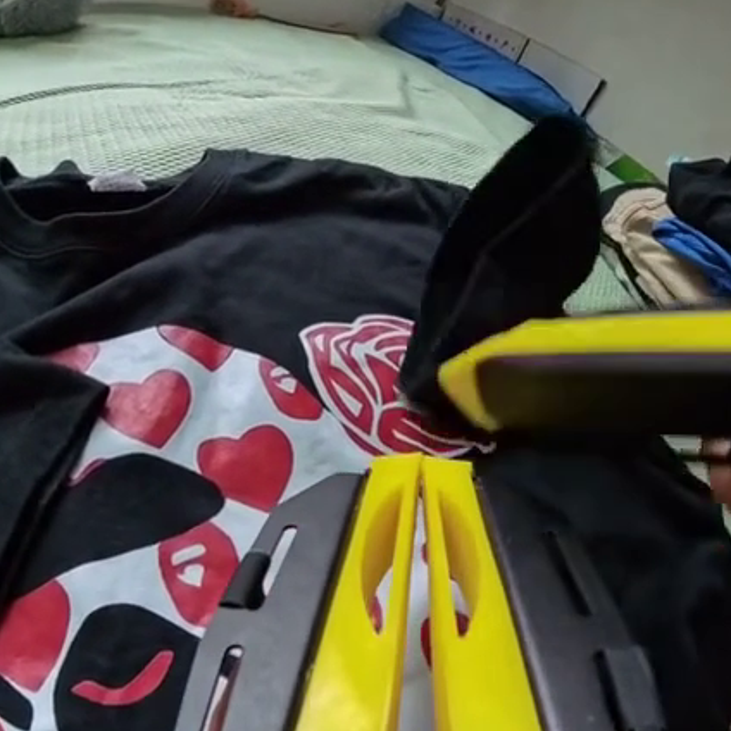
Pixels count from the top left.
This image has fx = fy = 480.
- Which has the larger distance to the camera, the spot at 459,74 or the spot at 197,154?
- the spot at 459,74
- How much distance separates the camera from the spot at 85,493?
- ~18.3 cm
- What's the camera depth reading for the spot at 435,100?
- ~95.3 cm
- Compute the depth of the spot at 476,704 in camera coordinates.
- ~5.9 cm
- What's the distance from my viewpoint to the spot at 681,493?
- ~24.9 cm
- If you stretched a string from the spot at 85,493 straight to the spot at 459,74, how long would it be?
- ~155.1 cm
